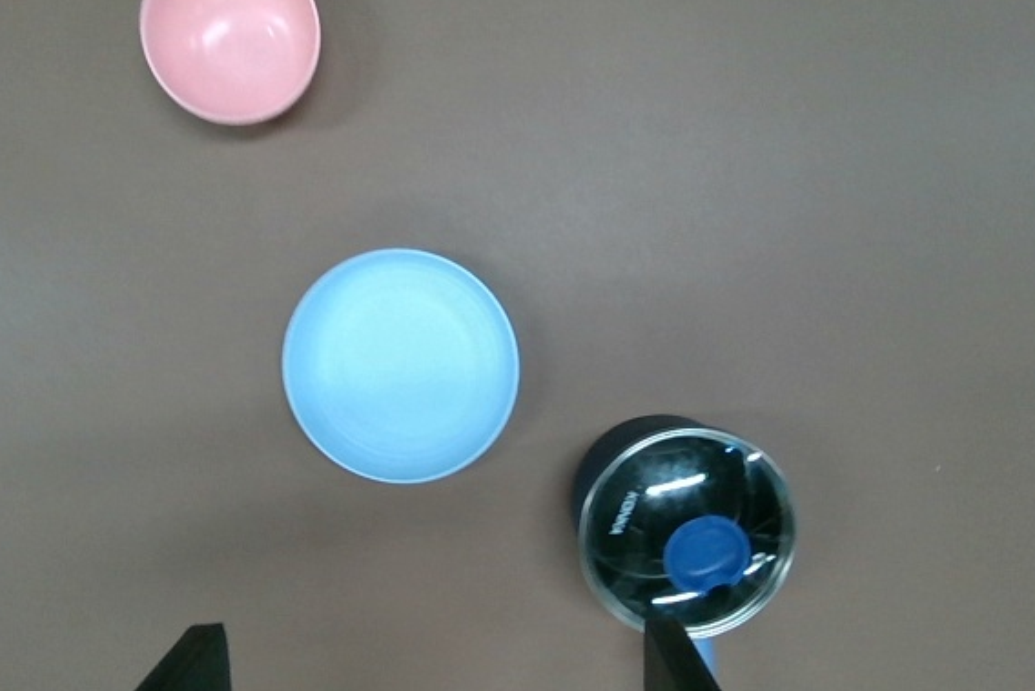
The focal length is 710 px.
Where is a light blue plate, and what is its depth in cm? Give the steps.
Position in the image: (399, 360)
Endpoints: (283, 366), (518, 366)
Size in pixels = 518 - 283 = 235 px
True size ~ 19.9 cm
Distance from the camera = focal length * true size / size in pixels = 710 * 19.9 / 235 = 60.1 cm
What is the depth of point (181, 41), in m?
0.56
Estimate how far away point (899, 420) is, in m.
0.62
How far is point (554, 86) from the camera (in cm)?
58.9
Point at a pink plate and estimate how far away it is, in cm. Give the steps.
Position in the image: (230, 28)
Endpoints: (141, 30), (319, 30)
Size in pixels = 319 - 141 = 178 px
True size ~ 13.8 cm
Distance from the camera = focal length * true size / size in pixels = 710 * 13.8 / 178 = 55.0 cm
